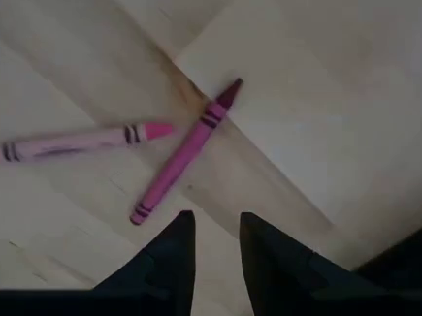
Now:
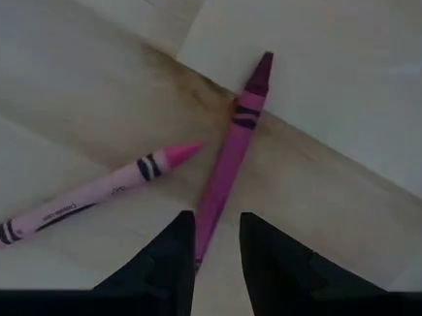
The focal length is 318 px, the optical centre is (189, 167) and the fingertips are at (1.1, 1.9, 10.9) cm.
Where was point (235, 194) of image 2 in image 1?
[188, 170]
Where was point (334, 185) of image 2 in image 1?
[258, 181]
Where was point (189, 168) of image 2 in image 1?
[161, 142]
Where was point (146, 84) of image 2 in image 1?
[145, 73]
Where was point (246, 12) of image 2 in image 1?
[233, 45]
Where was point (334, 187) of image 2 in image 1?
[258, 183]
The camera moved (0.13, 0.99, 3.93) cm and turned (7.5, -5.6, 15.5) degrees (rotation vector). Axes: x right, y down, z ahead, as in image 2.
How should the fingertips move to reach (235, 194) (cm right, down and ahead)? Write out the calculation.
In image 1: (188, 170)
Lens distortion: small
Corrected for the turn = (188, 170) rotated by (-7.5, 5.6, -15.5) degrees = (225, 207)
Disparity in y = 207 − 194 = 13 px
Pixels from centre = 207 − 167 = 40 px
Depth = (focal length × move down − pixels from centre × move ahead) ÷ disparity = (318 × 0.99 − 40 × 3.93) ÷ 13 = (314.82 − 157.2) ÷ 13 = 157.62 ÷ 13 = 12.1 cm
Right of the camera = (x − centre x) × depth ÷ focal length = (235 − 189) × 12.1 ÷ 318 = 1.8 cm
Down from the camera = (y − centre y) × depth ÷ focal length = (194 − 167) × 12.1 ÷ 318 = 1.0 cm
From the fingertips = (right, down, depth) − fingertips = (1.8, 1.0, 12.1) − (1.1, 1.9, 10.9) = (0.7, -0.9, 1.2) cm
If I closed now, would that point be between the fingertips? maybe
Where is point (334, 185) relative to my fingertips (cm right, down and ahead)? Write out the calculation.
In image 1: (258, 181)
Lens distortion: small
Corrected for the turn = (258, 181) rotated by (-7.5, 5.6, -15.5) degrees = (299, 200)
Disparity in x = 299 − 334 = -35 px
Pixels from centre = 299 − 189 = 110 px
Depth = (focal length × move right − pixels from centre × move ahead) ÷ disparity = (318 × 0.13 − 110 × 3.93) ÷ (-35) = (41.34 − 432.3) ÷ (-35) = -390.96 ÷ (-35) = 11.2 cm
Right of the camera = (x − centre x) × depth ÷ focal length = (334 − 189) × 11.2 ÷ 318 = 5.1 cm
Down from the camera = (y − centre y) × depth ÷ focal length = (185 − 167) × 11.2 ÷ 318 = 0.6 cm
From the fingertips = (right, down, depth) − fingertips = (5.1, 0.6, 11.2) − (1.1, 1.9, 10.9) = (4.0, -1.3, 0.3) cm
If I closed now, would that point be between the fingertips? maybe
